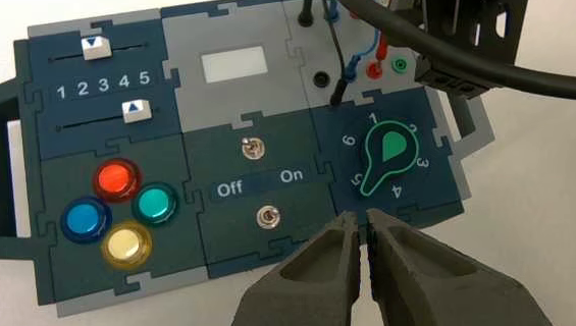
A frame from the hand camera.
Prompt: Estimate the distance between the camera and point (435, 5). Reply in plain English.
Response: Maybe 203 mm.

Prompt: Let me know the depth of point (80, 308). Reply in plain English.
Response: The depth is 312 mm.

Prompt: How far is point (274, 9) from me, looking through this camera? Reply in plain English.
Response: 372 mm from the camera.

Prompt: Work out how far point (132, 184) is from the camera's viewpoint. Reply in plain English.
Response: It's about 326 mm away.

Prompt: What's the camera's distance to point (305, 201)? Reply in plain English.
Response: I'd estimate 334 mm.

Prompt: In this picture, how far from the camera is point (304, 29)? Reply in plain English.
Response: It's 369 mm away.

Prompt: Please tell me the depth of point (5, 211) as seen from the camera. Reply in plain English.
Response: About 330 mm from the camera.

